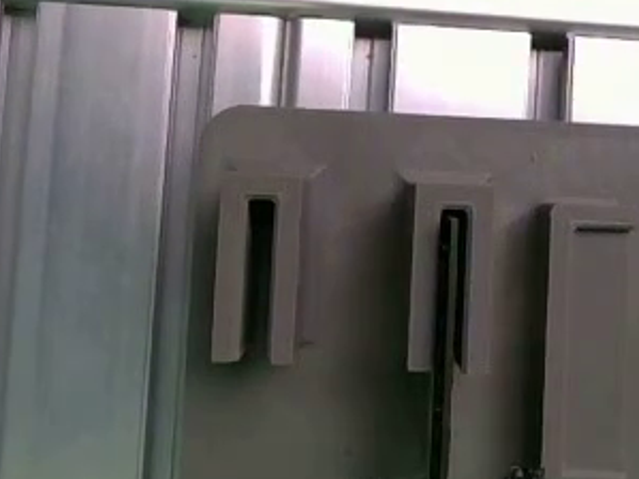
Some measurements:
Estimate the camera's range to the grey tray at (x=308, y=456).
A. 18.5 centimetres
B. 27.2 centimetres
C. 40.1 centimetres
A. 18.5 centimetres

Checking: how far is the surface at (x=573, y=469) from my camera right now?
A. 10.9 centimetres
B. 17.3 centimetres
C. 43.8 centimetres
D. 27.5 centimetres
B. 17.3 centimetres

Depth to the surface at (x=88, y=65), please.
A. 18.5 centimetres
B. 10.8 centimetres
A. 18.5 centimetres

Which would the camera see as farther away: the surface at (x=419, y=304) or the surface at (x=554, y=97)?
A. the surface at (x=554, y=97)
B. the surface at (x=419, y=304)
A. the surface at (x=554, y=97)

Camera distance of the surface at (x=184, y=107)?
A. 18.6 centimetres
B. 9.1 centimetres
A. 18.6 centimetres

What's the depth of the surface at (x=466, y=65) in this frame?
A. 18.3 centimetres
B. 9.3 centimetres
A. 18.3 centimetres

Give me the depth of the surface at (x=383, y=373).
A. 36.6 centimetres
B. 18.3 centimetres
B. 18.3 centimetres

